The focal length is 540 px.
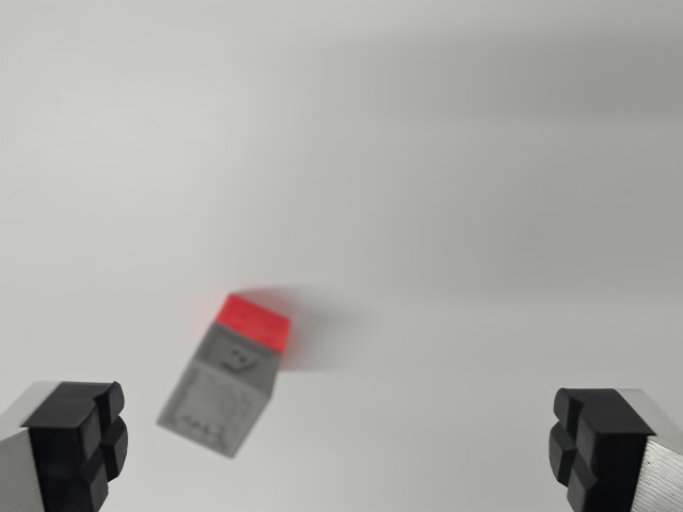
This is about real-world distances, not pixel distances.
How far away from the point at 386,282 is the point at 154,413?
0.23 meters

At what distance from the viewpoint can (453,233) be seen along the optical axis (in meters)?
0.41

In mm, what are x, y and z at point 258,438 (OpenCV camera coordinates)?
(-79, 158, 473)

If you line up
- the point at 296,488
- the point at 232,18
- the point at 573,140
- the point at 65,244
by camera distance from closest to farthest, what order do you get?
1. the point at 232,18
2. the point at 573,140
3. the point at 65,244
4. the point at 296,488

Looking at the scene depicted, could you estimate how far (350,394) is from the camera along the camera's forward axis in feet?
1.50

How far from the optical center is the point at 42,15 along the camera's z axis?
1.209ft

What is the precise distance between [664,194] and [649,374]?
152 mm

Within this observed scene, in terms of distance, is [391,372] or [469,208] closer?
[469,208]

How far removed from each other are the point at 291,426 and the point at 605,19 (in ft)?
1.29

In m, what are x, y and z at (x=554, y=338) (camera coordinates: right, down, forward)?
(0.166, 0.066, 0.441)

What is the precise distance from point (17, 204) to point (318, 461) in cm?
32.1

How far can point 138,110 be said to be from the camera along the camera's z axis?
1.271 ft

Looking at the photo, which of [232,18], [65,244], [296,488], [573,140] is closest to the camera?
[232,18]

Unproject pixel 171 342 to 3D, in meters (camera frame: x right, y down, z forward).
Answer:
(-0.146, 0.070, 0.445)

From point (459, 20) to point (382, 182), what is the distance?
4.77 inches

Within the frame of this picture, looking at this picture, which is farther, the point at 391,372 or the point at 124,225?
the point at 391,372

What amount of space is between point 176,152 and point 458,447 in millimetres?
338

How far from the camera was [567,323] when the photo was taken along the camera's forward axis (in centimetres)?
43.7

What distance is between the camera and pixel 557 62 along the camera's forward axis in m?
0.38

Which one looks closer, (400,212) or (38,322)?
(400,212)

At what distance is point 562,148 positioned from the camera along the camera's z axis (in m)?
0.40

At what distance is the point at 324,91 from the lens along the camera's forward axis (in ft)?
1.26

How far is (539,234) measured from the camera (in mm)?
415
